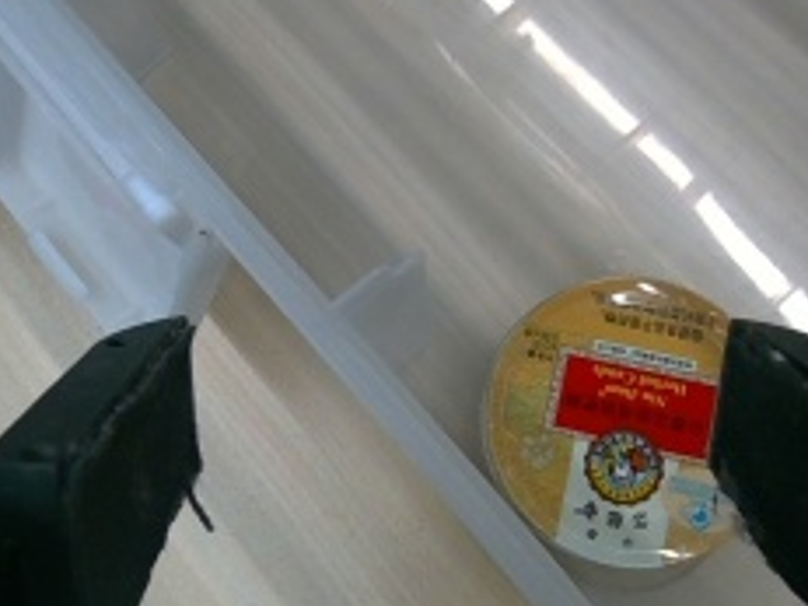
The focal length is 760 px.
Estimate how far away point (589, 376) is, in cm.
18.2
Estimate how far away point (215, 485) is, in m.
0.21
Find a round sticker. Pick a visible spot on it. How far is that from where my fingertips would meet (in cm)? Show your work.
Where the fingertips would meet: at (447, 362), depth ≈ 11.2 cm
Round sticker: at (603, 394), depth ≈ 18.1 cm
Ahead = object depth - fingertip depth = 18.1 - 11.2 = 6.9 cm
Right of the fingertips ≈ 4.3 cm
Down from the fingertips ≈ 1.2 cm
Distance = sqrt(ahead^2 + right^2 + down^2) = sqrt(6.9^2 + 4.3^2 + 1.2^2) = 8.2 cm
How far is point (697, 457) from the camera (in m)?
0.18
